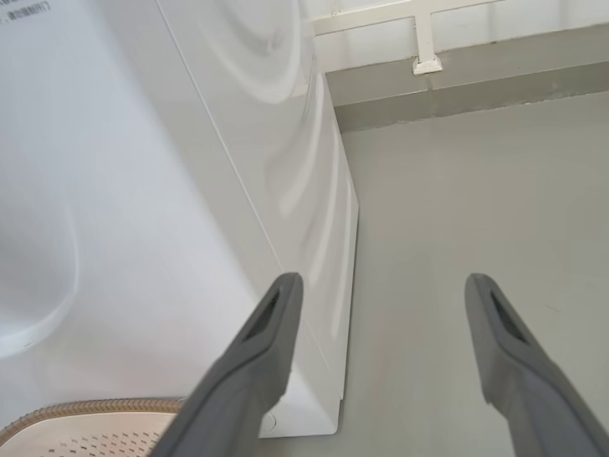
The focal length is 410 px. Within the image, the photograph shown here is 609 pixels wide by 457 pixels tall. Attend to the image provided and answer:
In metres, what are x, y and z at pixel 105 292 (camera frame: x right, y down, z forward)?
(-0.138, 0.045, 0.313)

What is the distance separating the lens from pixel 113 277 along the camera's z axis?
0.984 feet

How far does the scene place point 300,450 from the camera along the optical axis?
46.0cm

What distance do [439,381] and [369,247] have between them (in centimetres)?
25.5

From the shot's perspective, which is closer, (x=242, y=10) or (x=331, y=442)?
(x=242, y=10)

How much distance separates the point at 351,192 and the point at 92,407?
0.45 meters

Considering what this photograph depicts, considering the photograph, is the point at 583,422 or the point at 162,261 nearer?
the point at 583,422

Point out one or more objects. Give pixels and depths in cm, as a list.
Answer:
- raised kerb [588, 69]: 78.1 cm
- white railing [421, 2]: 84.0 cm
- basket [45, 438]: 45.6 cm

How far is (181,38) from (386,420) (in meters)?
0.42

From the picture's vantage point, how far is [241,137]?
30.0cm

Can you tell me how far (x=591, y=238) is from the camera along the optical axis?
535mm

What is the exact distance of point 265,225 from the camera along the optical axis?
1.066ft

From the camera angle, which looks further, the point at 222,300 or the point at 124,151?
the point at 222,300

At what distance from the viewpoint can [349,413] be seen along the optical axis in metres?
0.47

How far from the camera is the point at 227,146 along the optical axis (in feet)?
0.90

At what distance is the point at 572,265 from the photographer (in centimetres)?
51.5

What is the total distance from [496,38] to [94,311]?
1090 mm

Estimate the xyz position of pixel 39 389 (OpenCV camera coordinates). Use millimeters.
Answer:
(-255, 156, 437)
